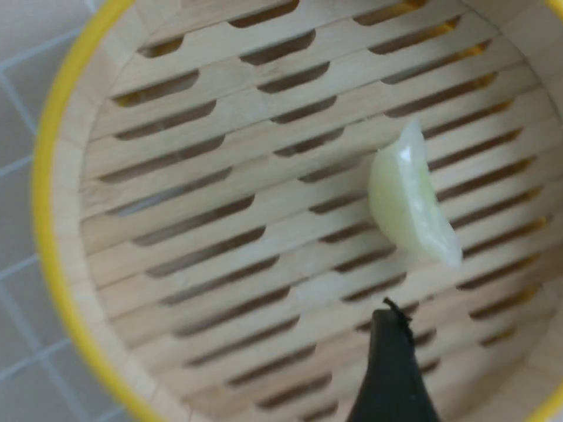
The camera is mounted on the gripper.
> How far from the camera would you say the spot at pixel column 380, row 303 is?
Around 21.2 cm.
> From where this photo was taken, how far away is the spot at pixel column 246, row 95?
Around 21.2 cm.
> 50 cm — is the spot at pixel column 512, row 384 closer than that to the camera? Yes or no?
Yes.
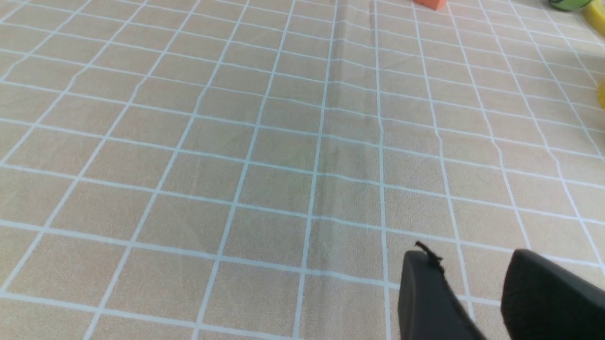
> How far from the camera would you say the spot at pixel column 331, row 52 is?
Around 43.6 cm.
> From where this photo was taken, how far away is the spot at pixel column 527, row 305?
Around 10.7 cm.
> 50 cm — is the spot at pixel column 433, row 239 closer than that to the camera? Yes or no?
Yes.
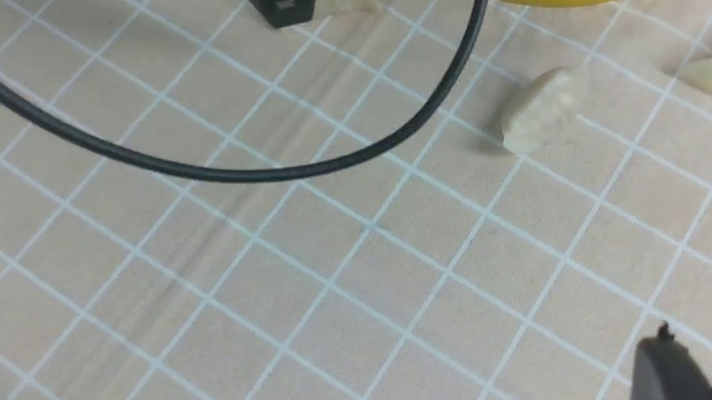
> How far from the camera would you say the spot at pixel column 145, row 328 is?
Around 39.6 cm.
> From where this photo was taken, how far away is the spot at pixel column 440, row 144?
Around 42.7 cm.
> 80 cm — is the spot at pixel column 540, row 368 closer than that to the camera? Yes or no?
Yes.
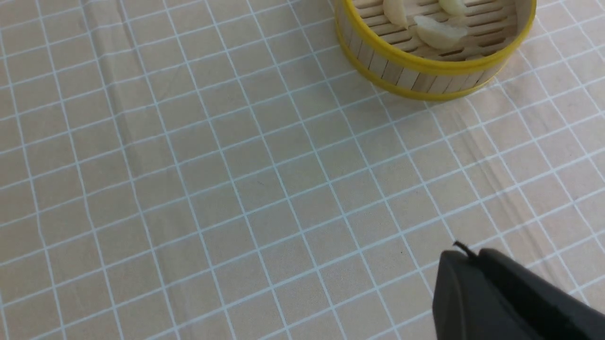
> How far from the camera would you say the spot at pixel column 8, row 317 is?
Around 39.8 cm.
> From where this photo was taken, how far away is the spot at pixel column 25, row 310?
Around 40.2 cm.
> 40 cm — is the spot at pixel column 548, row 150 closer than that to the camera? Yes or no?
No.
